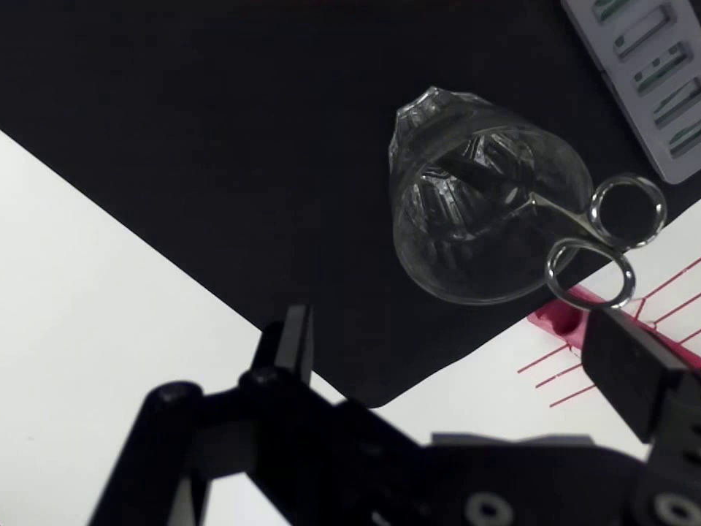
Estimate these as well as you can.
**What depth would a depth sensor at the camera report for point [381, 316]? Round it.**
37 centimetres

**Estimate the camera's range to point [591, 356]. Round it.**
16 centimetres

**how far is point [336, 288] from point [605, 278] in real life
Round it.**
19 centimetres

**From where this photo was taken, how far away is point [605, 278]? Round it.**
36 centimetres

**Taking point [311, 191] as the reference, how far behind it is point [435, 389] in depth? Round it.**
9 centimetres

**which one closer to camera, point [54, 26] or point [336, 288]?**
point [54, 26]

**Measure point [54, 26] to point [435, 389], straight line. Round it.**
35 centimetres

